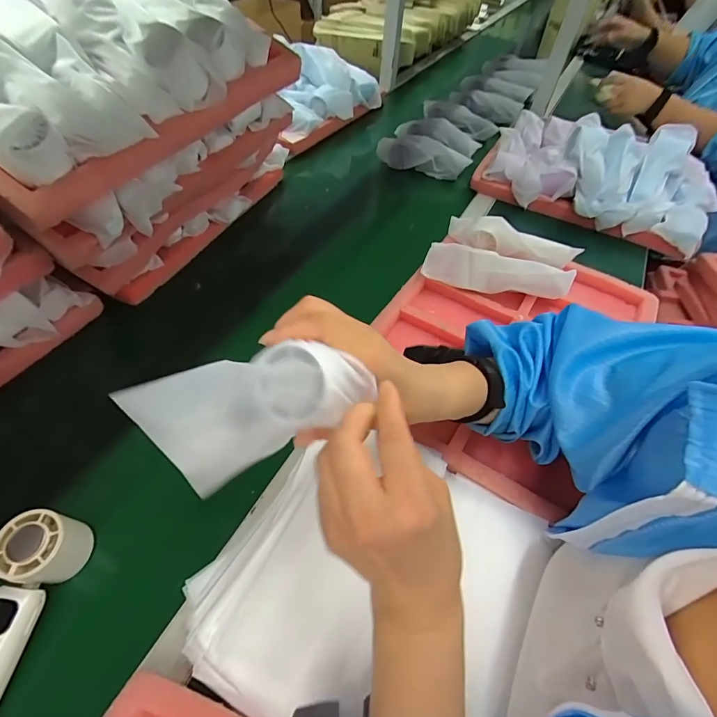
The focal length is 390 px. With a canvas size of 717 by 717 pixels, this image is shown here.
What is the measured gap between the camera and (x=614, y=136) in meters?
0.761

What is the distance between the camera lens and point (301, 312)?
0.270 meters

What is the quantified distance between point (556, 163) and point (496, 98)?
459 mm

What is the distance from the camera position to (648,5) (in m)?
1.958

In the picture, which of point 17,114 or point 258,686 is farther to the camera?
point 17,114

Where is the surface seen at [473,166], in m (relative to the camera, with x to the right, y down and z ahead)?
(0.261, -0.437, 0.899)

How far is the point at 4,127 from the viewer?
38.1cm

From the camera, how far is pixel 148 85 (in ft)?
1.516

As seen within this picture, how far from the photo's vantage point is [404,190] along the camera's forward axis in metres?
0.898

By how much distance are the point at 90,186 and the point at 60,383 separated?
32.8 cm

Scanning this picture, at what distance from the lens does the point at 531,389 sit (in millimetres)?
372

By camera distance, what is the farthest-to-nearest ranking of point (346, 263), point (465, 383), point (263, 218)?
point (346, 263) → point (263, 218) → point (465, 383)

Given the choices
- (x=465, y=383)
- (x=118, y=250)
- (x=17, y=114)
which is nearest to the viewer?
(x=465, y=383)

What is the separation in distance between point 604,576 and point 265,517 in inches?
11.03

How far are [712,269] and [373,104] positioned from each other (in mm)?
889

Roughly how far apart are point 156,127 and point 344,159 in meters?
0.694

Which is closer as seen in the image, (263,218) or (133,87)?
(133,87)

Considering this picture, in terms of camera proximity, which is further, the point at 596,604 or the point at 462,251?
the point at 462,251

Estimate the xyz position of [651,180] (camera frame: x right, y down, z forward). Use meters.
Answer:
(0.534, -0.325, 0.720)

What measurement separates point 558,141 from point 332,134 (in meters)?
0.523

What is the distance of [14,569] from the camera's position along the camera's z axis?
0.319 metres

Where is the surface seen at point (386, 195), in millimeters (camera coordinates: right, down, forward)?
(64, -370, 898)

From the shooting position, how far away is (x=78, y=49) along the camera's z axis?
43.9 centimetres
